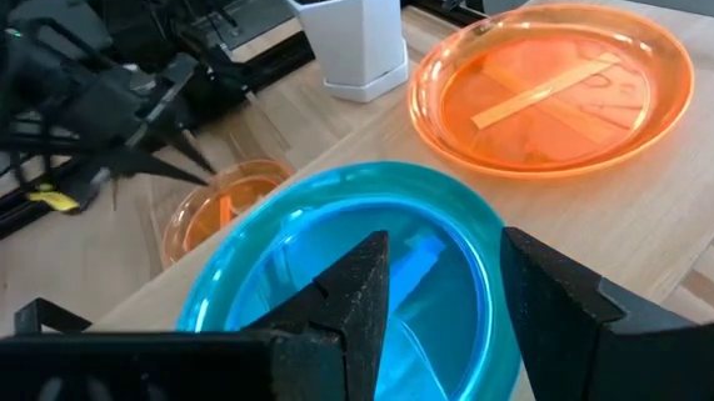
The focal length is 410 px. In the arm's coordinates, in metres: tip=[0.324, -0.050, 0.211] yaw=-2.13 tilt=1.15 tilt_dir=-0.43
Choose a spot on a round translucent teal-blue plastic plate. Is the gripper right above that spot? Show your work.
Round translucent teal-blue plastic plate: pixel (452, 355)
Where the gripper would land: (481, 328)
Error right in the picture: about -0.013 m
Error up in the picture: about -0.006 m
Picture right, in the arm's axes = (cos(yaw), sin(yaw)) = (cos(-2.13), sin(-2.13)) = (-0.531, -0.848)
Picture up, in the arm's axes = (-sin(yaw), cos(yaw)) = (0.848, -0.531)
Move = error right * picture right + error up * picture up = -0.013 * (-0.531, -0.848) + (-0.006) * (0.848, -0.531) = (0.002, 0.014) m
New position = tip + move = (0.324, -0.050) + (0.002, 0.014) = (0.326, -0.036) m
Length of the move = sqrt(0.002^2 + 0.014^2) = 0.014 m
Lined up (within 0.02 m)? 0.014 < 0.02, so yes
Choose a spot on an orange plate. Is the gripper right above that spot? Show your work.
Orange plate: pixel (552, 89)
Where the gripper would land: (481, 328)
Error right in the picture: about 0.057 m
Error up in the picture: about 0.146 m
Picture right, in the arm's axes = (cos(yaw), sin(yaw)) = (cos(-2.13), sin(-2.13)) = (-0.531, -0.848)
Picture up, in the arm's axes = (-sin(yaw), cos(yaw)) = (0.848, -0.531)
Move = error right * picture right + error up * picture up = 0.057 * (-0.531, -0.848) + 0.146 * (0.848, -0.531) = (0.094, -0.126) m
New position = tip + move = (0.324, -0.050) + (0.094, -0.126) = (0.418, -0.176) m
Length of the move = sqrt(0.094^2 + (-0.126)^2) = 0.157 m
Lined up (within 0.02 m)? 0.157 >= 0.02, so no
